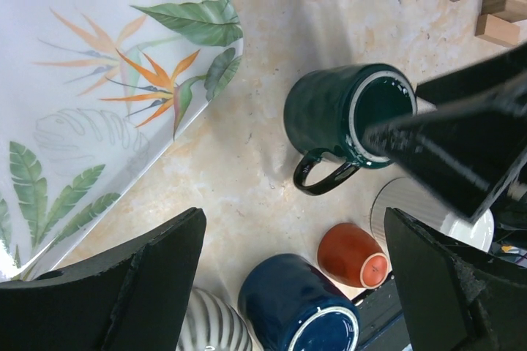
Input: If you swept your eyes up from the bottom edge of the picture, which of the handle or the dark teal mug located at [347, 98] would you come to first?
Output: the handle
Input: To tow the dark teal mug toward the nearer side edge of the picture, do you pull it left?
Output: no
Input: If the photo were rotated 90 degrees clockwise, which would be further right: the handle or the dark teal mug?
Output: the dark teal mug
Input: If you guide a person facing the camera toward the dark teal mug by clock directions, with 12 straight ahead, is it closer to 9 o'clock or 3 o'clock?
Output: 9 o'clock
